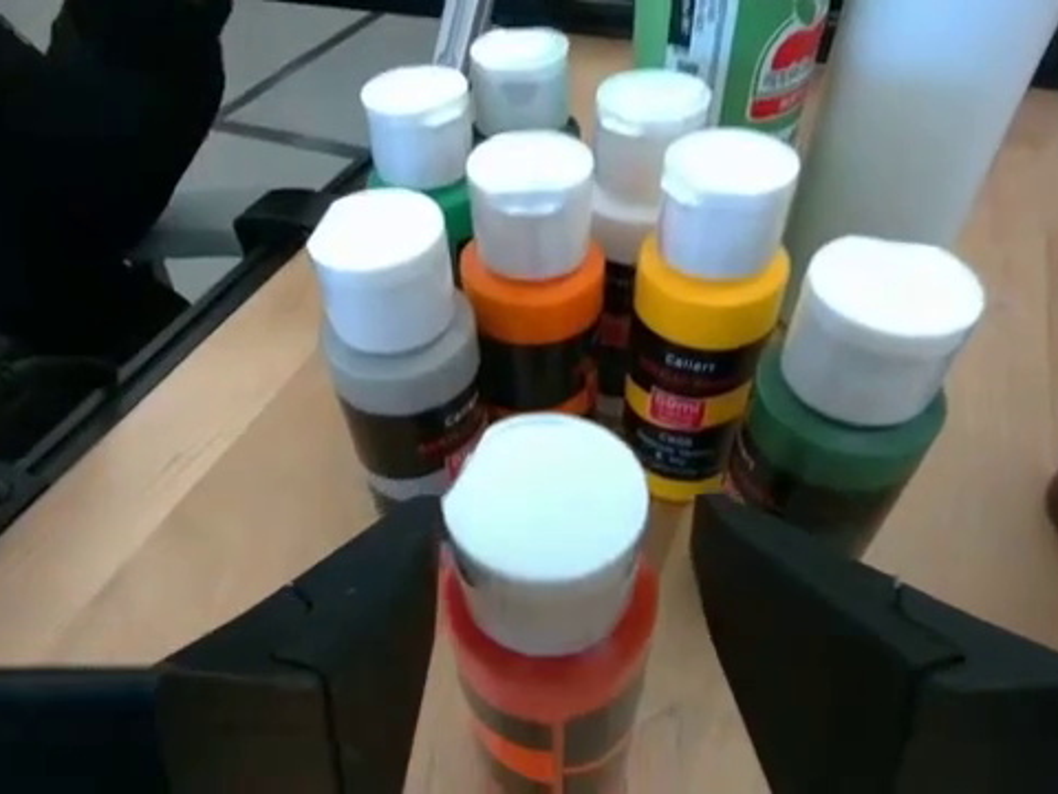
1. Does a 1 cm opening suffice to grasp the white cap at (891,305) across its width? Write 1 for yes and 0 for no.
0
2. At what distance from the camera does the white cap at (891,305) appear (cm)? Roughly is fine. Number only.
11
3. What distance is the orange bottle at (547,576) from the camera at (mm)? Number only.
85
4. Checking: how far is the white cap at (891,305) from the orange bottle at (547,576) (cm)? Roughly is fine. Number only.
7
